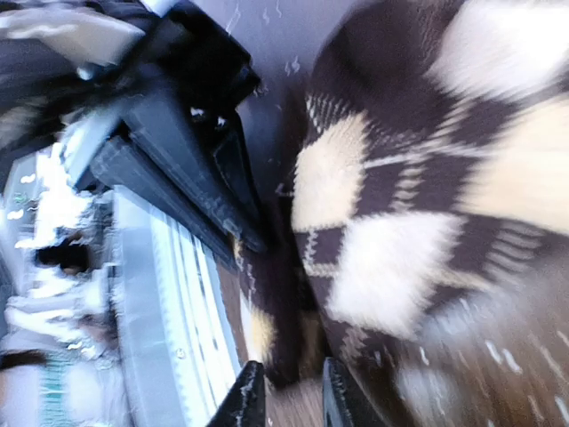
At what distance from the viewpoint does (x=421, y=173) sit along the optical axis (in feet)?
0.260

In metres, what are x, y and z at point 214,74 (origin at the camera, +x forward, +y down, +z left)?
(0.138, -0.069, 0.037)

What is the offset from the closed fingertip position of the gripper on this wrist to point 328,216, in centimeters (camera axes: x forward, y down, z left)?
(1.5, -5.3, -1.3)

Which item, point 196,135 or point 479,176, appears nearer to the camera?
point 479,176

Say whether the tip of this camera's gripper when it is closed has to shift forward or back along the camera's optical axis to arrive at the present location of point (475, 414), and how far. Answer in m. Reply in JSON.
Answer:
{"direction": "back", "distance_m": 0.028}

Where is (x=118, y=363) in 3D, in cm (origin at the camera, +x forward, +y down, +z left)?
(73.3, 45.7, 51.3)

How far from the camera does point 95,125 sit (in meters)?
0.111

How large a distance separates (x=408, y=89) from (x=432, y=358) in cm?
8.5

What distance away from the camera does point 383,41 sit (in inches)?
3.72

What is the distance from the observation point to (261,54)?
7.12 inches

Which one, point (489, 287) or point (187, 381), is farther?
point (187, 381)

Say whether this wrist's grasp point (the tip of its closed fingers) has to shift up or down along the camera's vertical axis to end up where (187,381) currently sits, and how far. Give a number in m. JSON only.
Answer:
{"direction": "down", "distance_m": 0.095}

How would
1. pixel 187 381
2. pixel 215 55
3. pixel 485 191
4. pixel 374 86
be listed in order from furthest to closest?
pixel 187 381
pixel 215 55
pixel 374 86
pixel 485 191

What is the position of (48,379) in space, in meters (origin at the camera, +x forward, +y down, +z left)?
(0.596, 0.494, 0.708)

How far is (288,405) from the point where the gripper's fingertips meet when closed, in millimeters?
56

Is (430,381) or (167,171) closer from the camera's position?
(430,381)

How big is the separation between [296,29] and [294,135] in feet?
0.224

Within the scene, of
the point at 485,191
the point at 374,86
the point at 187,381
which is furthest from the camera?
the point at 187,381

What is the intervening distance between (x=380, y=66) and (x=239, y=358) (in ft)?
0.564

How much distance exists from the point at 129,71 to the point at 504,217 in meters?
0.138

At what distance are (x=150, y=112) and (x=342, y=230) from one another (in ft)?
0.280

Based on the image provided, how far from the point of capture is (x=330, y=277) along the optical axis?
0.106 metres

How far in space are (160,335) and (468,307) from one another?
0.314 m

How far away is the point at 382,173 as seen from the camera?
0.295 feet

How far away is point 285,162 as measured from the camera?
147 millimetres

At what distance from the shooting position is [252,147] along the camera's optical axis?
176 mm

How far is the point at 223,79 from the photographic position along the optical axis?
142 mm
